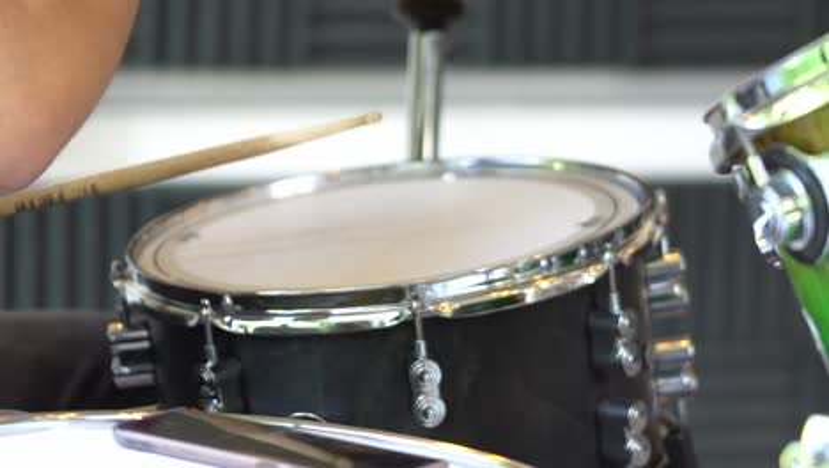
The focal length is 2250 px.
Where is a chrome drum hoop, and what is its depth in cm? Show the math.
Position in the image: (395, 296)
Opposite edges: (124, 296), (656, 227)
Span in the image = √((656 - 124)² + (296 - 227)²) = 536 px
Real span ≈ 34.2 cm
Distance = focal length · real span / span in the image = 2250 · 34.2 / 536 = 143.6 cm
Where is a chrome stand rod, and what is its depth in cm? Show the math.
Position in the image: (424, 94)
Opposite edges: (422, 160), (426, 31)
Span in the image = √((426 - 422)² + (160 - 31)²) = 129 px
Real span ≈ 10.6 cm
Distance = focal length · real span / span in the image = 2250 · 10.6 / 129 = 184.9 cm
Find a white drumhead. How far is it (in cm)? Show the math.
Position in the image: (378, 231)
Opposite edges: (133, 256), (636, 202)
Span in the image = √((636 - 133)² + (256 - 202)²) = 506 px
Real span ≈ 36.2 cm
Distance = focal length · real span / span in the image = 2250 · 36.2 / 506 = 161.0 cm
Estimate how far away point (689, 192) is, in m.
2.729
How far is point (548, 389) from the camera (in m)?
1.470
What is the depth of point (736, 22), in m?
2.756
